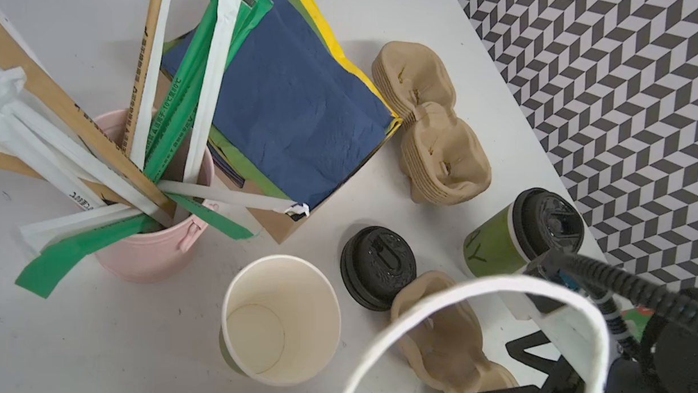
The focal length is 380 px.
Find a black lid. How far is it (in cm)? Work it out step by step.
Pixel: (377, 266)
Edges: (351, 295), (400, 236)
Size in the image = sqrt((400 - 351)^2 + (295 - 236)^2) = 77 px
True size: about 8.7 cm
Distance from the camera = focal length * true size / size in the image = 380 * 8.7 / 77 = 42.9 cm
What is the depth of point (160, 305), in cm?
34.8
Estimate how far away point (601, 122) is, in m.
0.620
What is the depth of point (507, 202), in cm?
59.8
